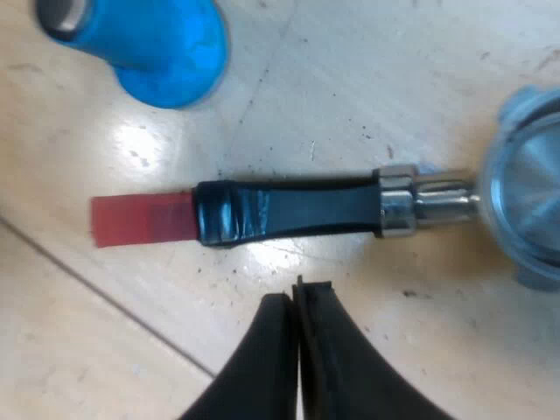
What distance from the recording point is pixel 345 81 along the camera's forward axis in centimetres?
20.6

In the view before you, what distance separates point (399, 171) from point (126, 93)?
0.12 metres

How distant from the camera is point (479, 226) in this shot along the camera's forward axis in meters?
0.20

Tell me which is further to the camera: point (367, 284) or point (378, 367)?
point (367, 284)

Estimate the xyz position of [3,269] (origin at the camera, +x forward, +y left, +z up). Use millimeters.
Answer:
(258, 136, -24)

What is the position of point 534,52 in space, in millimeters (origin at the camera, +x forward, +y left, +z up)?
(187, -85, 58)

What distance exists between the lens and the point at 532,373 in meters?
0.20

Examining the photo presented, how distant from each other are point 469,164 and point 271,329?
0.425 ft

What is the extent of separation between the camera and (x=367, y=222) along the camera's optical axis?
0.613 feet

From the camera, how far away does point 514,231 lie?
17.4cm

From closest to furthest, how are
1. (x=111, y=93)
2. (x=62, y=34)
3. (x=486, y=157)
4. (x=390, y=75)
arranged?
(x=62, y=34) → (x=486, y=157) → (x=390, y=75) → (x=111, y=93)

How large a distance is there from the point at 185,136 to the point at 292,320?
0.449ft

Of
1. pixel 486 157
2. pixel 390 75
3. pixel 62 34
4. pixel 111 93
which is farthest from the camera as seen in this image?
pixel 111 93

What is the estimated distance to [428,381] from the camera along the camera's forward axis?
21.0cm

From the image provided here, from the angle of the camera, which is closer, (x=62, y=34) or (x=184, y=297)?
(x=62, y=34)

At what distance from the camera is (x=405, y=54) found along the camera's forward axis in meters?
0.20

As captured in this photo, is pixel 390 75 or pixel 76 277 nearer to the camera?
pixel 390 75

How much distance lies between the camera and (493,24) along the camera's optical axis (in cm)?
19.0

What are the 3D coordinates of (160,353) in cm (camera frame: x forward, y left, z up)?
(24.1, 5.7, -6.0)

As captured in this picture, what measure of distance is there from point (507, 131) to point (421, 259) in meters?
0.06

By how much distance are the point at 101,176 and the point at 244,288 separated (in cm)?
8.1

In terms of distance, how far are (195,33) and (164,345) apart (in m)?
0.13

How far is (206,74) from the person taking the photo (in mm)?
209
